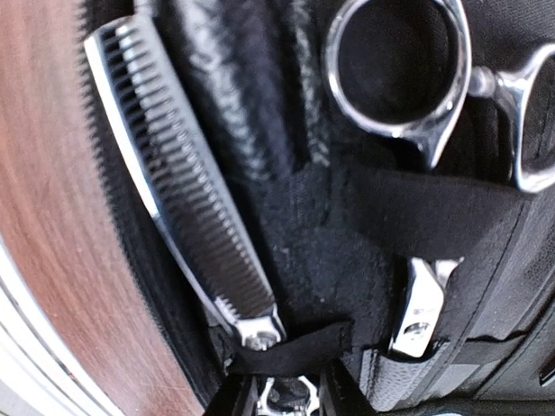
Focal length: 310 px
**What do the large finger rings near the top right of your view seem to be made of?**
Shiny, polished metal

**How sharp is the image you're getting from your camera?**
Somewhat soft and blurry

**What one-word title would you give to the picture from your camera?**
Shears

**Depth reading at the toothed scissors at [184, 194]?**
4.7 centimetres.

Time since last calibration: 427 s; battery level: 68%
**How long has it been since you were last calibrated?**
It has been 427 seconds since my last calibration.

